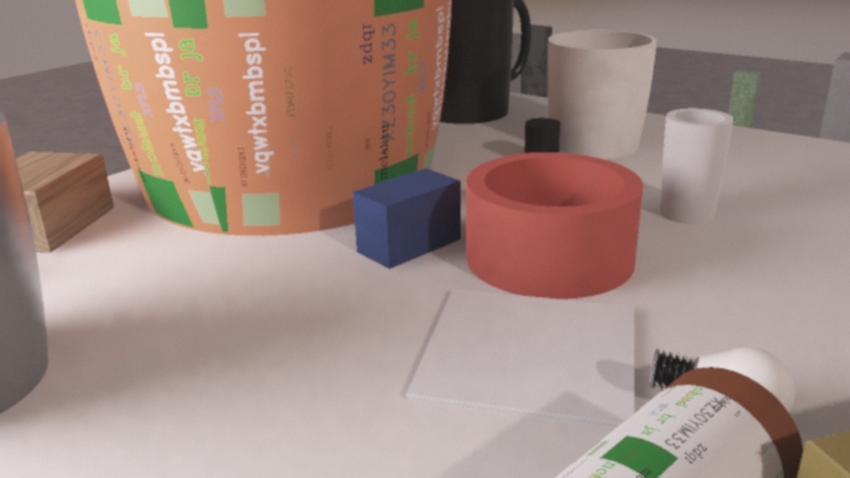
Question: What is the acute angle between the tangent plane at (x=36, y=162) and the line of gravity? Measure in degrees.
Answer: 90

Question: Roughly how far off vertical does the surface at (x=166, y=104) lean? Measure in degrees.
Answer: 6

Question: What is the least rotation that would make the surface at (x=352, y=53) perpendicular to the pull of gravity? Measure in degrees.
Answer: 85

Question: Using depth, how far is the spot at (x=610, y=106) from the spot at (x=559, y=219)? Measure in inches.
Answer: 8.8

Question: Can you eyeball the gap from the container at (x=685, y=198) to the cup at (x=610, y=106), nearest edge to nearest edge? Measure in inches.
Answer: 3.5

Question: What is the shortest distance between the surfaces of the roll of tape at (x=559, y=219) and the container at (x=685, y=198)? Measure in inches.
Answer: 1.9

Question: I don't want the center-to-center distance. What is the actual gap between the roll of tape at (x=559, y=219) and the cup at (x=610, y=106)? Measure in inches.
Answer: 5.0

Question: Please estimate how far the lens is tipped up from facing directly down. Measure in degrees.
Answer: 65

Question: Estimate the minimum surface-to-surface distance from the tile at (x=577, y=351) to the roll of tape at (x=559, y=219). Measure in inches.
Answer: 0.2

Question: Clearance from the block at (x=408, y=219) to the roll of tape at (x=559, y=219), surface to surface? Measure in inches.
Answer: 0.4

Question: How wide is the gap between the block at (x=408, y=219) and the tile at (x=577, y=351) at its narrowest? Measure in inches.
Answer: 1.8

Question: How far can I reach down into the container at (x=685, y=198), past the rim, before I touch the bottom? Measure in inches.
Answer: 2.4

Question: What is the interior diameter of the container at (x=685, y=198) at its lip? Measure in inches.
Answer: 1.1

